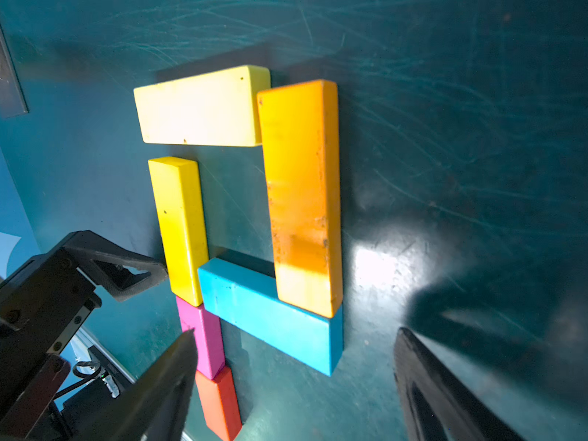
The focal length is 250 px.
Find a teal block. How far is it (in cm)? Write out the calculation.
Pixel: (239, 293)
Endpoints: (198, 269), (343, 345)
Apparent span = √((343 − 198)² + (345 − 269)²) = 164 px
Actual span ≈ 9.2 cm
Depth = focal length × actual span / apparent span = 250 × 9.2 / 164 = 14.0 cm
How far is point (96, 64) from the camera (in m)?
0.18
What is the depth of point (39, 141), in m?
0.31
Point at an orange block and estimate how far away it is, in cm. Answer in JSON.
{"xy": [217, 391], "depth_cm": 18.6}
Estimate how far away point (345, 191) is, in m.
0.10
